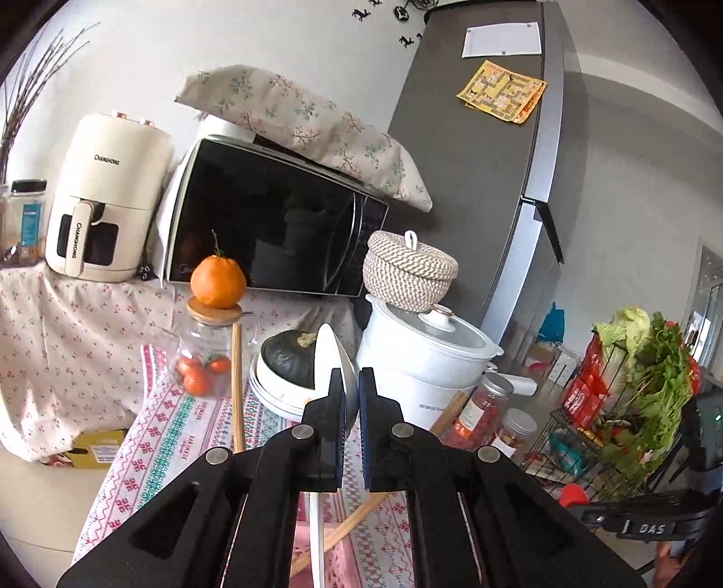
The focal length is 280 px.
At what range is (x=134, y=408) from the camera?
1.415 ft

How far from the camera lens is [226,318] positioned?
0.35m

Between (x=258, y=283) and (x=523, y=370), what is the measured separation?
2632 millimetres

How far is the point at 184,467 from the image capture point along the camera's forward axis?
0.23 meters

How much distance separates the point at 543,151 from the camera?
1.678 feet

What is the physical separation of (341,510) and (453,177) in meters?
0.82

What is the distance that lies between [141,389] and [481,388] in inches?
25.90

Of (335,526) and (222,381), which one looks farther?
(222,381)

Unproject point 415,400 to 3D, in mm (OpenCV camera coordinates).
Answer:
(94, 143, 396)

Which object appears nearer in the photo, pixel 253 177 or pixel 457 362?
pixel 457 362

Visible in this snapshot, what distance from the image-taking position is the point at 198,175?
353 millimetres

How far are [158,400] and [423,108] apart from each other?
109.3cm

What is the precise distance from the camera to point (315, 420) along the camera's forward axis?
86mm

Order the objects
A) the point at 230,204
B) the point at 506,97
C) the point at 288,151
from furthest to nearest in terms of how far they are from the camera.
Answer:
1. the point at 506,97
2. the point at 288,151
3. the point at 230,204

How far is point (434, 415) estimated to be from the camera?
1.324 feet

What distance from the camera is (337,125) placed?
0.45 meters

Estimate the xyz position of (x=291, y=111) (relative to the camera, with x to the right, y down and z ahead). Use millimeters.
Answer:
(-106, -334, 385)
